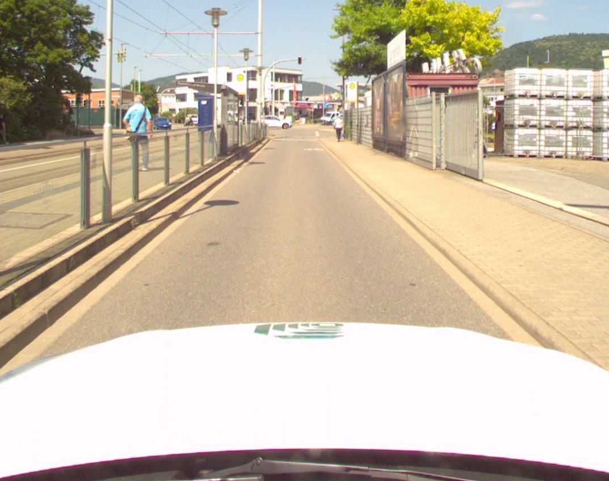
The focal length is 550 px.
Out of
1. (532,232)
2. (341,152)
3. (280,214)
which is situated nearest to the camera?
(532,232)

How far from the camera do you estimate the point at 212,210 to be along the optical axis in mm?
9474

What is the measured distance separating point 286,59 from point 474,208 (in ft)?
120

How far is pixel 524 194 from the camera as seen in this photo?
10.1 meters

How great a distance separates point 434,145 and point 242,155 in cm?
892

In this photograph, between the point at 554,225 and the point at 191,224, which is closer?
the point at 554,225

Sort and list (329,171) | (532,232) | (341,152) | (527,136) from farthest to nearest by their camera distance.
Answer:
(341,152) > (527,136) > (329,171) > (532,232)

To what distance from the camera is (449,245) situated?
6414mm

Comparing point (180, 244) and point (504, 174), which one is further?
point (504, 174)

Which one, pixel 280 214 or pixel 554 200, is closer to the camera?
pixel 280 214

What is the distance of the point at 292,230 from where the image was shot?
767 cm

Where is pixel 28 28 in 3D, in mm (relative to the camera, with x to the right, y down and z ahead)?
(-17006, -12582, 31339)

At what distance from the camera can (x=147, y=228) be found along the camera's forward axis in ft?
24.4

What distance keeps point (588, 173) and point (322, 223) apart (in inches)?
375

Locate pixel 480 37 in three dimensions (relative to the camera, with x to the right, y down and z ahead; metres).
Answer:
(10.46, -11.70, 30.98)

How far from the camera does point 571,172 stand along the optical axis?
14259 mm

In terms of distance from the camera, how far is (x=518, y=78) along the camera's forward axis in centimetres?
2040

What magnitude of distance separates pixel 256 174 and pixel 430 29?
21.0 meters

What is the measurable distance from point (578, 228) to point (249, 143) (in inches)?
790

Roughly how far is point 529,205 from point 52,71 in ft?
104

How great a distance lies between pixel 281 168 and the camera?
55.7ft

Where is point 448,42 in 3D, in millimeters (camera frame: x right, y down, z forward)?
(8411, -11241, 30606)

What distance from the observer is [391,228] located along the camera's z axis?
7.71 meters
